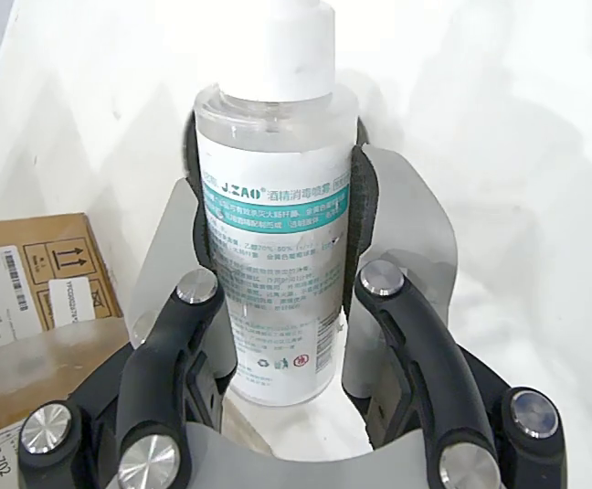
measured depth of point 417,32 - 18 cm.
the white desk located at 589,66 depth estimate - 14 cm.
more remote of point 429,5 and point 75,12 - Point 75,12.
